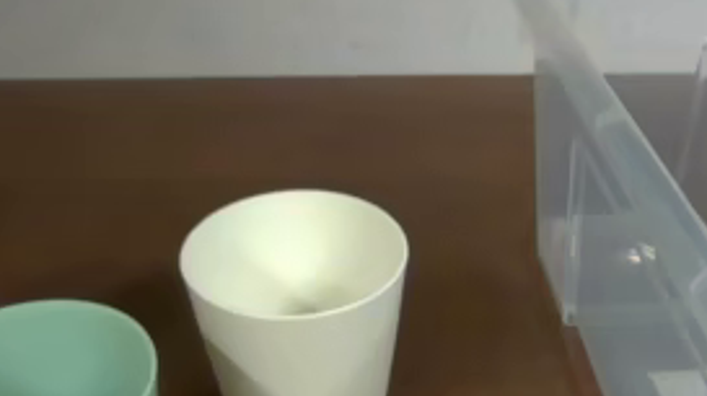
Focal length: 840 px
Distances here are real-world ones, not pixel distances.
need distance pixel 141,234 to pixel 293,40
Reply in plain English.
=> The actual distance between pixel 141,234 and pixel 293,40 is close to 0.226m.
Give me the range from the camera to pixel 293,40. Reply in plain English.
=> The distance from the camera to pixel 293,40 is 0.627m.
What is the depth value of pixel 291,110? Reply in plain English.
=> Pixel 291,110 appears at a camera distance of 0.591m.
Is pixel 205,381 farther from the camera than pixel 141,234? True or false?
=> false
